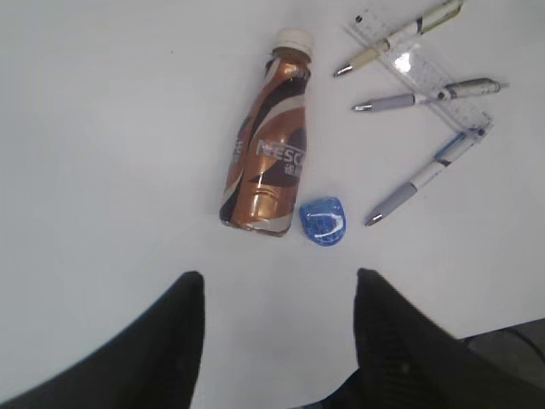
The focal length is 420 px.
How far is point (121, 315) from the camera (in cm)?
35.5
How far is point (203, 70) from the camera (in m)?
0.362
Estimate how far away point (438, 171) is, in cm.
37.8
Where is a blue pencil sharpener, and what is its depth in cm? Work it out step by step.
Location: (324, 221)
Edge pixels: (317, 199), (330, 245)
Span in pixels = sqrt((330 - 317)**2 + (245 - 199)**2) = 48 px
Actual span ~ 4.1 cm
Distance from the camera = focal length * actual span / span in pixels = 420 * 4.1 / 48 = 35.9 cm
